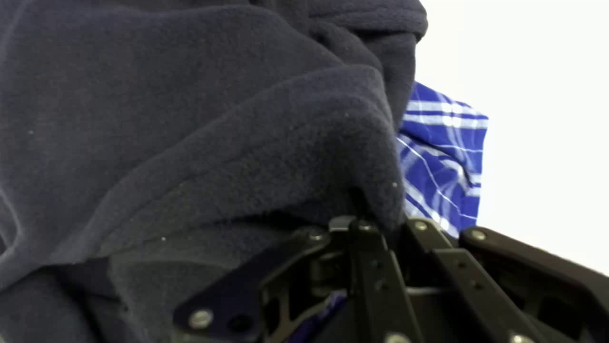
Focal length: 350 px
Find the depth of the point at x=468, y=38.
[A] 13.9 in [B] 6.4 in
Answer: A
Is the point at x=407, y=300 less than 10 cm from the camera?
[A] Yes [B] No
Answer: A
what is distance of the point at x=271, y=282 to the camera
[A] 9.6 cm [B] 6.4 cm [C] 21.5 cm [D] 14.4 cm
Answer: A
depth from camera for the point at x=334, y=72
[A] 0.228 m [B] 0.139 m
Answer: B
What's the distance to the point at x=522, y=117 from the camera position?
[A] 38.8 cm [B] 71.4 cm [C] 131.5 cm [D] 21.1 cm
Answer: A
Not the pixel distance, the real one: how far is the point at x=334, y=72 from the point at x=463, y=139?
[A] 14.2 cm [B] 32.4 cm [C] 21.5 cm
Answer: C
